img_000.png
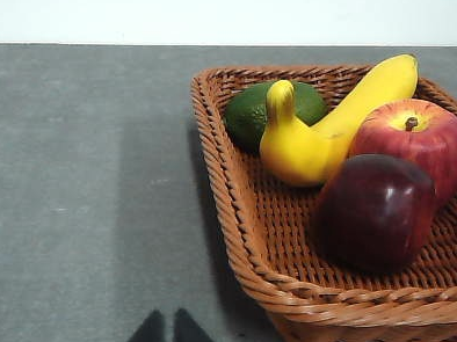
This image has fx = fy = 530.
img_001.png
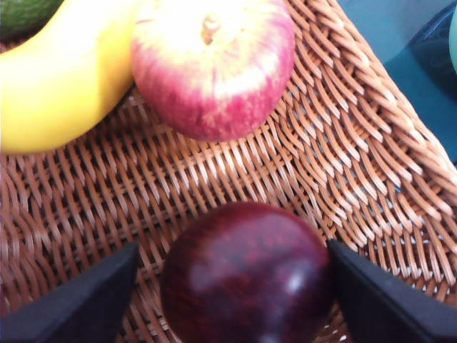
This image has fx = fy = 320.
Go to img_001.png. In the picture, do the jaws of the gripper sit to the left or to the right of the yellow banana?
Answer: right
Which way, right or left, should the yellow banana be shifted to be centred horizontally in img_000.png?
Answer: left
